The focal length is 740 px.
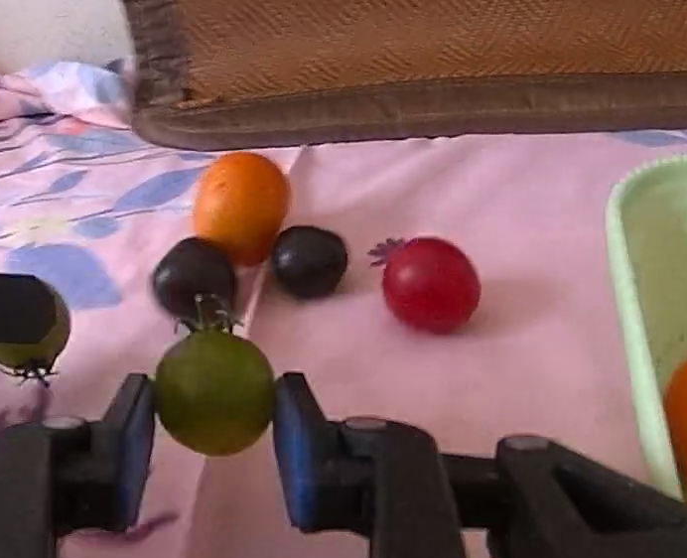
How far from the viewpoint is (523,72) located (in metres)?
0.375

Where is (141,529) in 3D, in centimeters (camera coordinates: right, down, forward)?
(-4.9, 6.5, 17.6)

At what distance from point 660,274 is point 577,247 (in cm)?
6.9

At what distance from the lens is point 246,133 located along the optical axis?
375 mm

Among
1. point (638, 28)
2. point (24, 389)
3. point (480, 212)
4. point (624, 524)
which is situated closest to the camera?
point (624, 524)

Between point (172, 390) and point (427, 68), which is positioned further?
point (427, 68)

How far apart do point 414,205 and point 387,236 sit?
26mm

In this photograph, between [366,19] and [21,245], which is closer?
[21,245]

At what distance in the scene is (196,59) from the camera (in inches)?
17.22

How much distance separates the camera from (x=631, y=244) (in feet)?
0.605

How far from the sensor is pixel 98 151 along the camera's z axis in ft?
1.265

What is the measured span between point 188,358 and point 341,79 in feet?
1.017

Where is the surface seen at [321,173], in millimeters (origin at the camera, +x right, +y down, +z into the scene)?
(-10, -47, 328)

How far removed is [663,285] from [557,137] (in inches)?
6.55

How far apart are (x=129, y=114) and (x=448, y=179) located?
0.705ft

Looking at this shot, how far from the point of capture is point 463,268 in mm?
222

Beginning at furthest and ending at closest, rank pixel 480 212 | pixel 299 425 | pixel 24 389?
pixel 480 212, pixel 24 389, pixel 299 425

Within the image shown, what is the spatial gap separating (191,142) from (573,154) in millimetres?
195

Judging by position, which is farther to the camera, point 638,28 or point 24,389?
point 638,28

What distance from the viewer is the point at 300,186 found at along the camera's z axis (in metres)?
0.316

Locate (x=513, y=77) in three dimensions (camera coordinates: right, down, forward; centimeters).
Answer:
(9.1, -10.2, 36.9)

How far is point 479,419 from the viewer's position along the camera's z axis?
0.199 metres

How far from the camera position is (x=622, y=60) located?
1.238 ft
